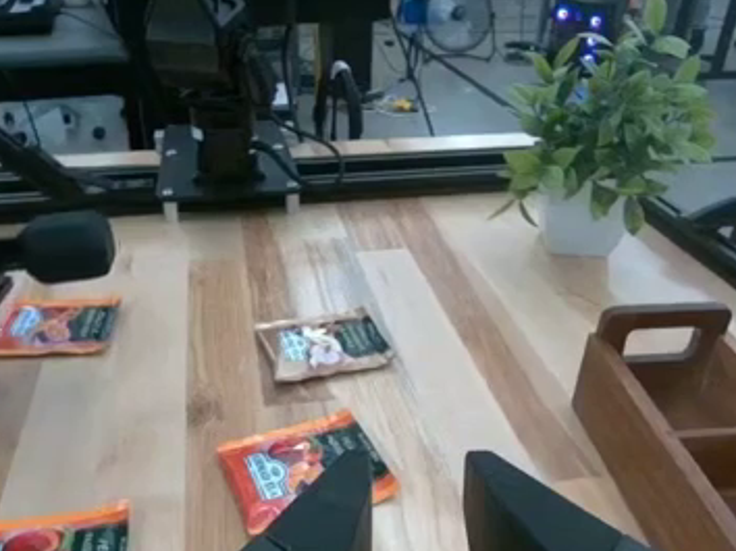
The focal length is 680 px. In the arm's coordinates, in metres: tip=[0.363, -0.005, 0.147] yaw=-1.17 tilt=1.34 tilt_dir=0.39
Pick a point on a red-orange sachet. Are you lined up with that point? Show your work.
Red-orange sachet: at (275, 460)
Going straight down, the gripper lands: below the picture
Offset right in the picture: about -0.043 m
Offset up in the picture: about 0.173 m
Picture right, in the arm's axes = (cos(yaw), sin(yaw)) = (cos(-1.17), sin(-1.17)) = (0.390, -0.921)
Picture up, in the arm's axes = (-sin(yaw), cos(yaw)) = (0.921, 0.390)
Move = offset right * picture right + offset up * picture up = -0.043 * (0.390, -0.921) + 0.173 * (0.921, 0.390) = (0.143, 0.107) m
Target = tip + move = (0.363, -0.005) + (0.143, 0.107) = (0.506, 0.102) m
Length of the move = sqrt(0.143^2 + 0.107^2) = 0.179 m
Lined up (within 0.02 m)? 0.179 >= 0.02, so no
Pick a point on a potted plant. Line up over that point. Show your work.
Potted plant: at (612, 113)
Going straight down, the gripper lands: below the picture
Offset right in the picture: about 0.163 m
Offset up in the picture: about 0.386 m
Picture right, in the arm's axes = (cos(yaw), sin(yaw)) = (cos(-1.17), sin(-1.17)) = (0.390, -0.921)
Picture up, in the arm's axes = (-sin(yaw), cos(yaw)) = (0.921, 0.390)
Move = offset right * picture right + offset up * picture up = 0.163 * (0.390, -0.921) + 0.386 * (0.921, 0.390) = (0.419, 0.000) m
Target = tip + move = (0.363, -0.005) + (0.419, 0.000) = (0.782, -0.005) m
Length of the move = sqrt(0.419^2 + 0.000^2) = 0.419 m
Lined up before moving (within 0.02 m)? 0.419 >= 0.02, so no
